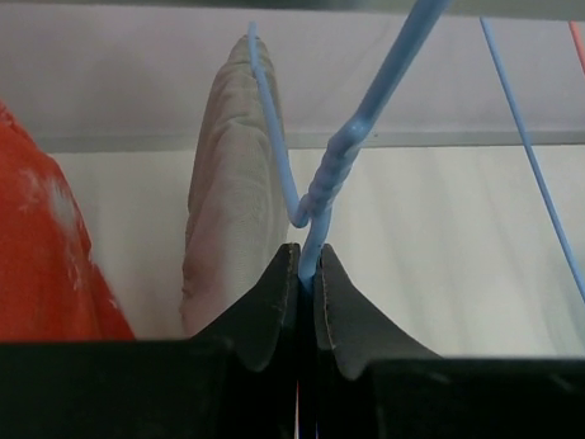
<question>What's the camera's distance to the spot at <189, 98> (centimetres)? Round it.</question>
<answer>Approximately 55 centimetres.</answer>
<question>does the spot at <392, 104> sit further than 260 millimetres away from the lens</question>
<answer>yes</answer>
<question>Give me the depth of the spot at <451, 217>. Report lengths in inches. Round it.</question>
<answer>Around 24 inches.</answer>
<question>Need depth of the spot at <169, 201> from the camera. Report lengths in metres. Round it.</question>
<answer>The camera is 0.56 metres from the spot at <169, 201>.</answer>
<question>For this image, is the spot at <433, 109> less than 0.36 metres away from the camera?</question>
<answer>no</answer>
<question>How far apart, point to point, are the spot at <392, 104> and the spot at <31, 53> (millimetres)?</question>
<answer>That's roughly 406 millimetres.</answer>
